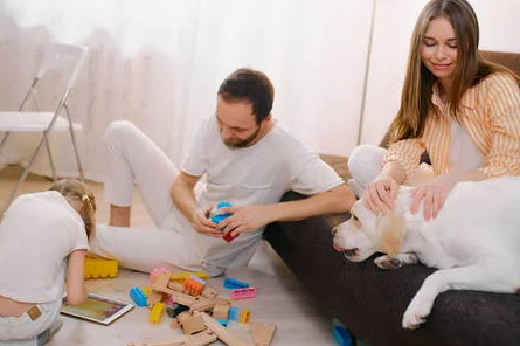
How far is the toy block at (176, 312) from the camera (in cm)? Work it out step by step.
Endpoints: (169, 316), (186, 306)
True size ≈ 6.6 cm
Apparent size = √((186 − 169)² + (316 − 306)²) = 20 px
Focal length ≈ 660 px
Distance from the camera = focal length × true size / apparent size = 660 × 6.6 / 20 = 217.8 cm
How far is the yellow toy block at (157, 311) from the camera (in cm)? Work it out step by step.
Endpoints: (159, 302), (154, 323)
True size ≈ 6.9 cm
Apparent size = √((159 − 154)² + (323 − 302)²) = 22 px
Distance from the camera = focal length × true size / apparent size = 660 × 6.9 / 22 = 207.0 cm
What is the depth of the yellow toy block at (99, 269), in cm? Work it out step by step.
Endpoints: (84, 267), (118, 267)
True size ≈ 12.2 cm
Apparent size = 118 − 84 = 34 px
Distance from the camera = focal length × true size / apparent size = 660 × 12.2 / 34 = 236.8 cm
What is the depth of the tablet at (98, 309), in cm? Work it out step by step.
Endpoints: (60, 313), (134, 306)
True size ≈ 23.4 cm
Apparent size = √((134 − 60)² + (313 − 306)²) = 74 px
Distance from the camera = focal length × true size / apparent size = 660 × 23.4 / 74 = 208.7 cm
